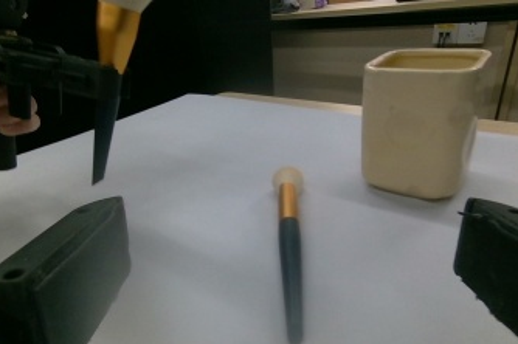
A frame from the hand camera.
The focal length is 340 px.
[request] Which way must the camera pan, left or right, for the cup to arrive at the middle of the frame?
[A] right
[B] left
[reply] A
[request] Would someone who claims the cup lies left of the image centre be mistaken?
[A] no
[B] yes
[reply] B
